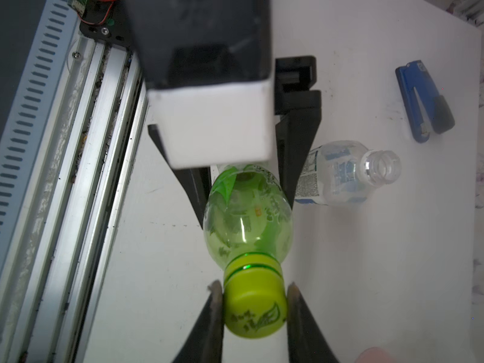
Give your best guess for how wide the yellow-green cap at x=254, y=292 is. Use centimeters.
~2.5 centimetres

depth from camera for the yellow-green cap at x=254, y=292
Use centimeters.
~7.8 centimetres

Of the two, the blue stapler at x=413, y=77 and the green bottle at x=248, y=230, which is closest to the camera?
the green bottle

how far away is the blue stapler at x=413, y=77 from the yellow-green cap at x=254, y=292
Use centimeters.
~51.6 centimetres

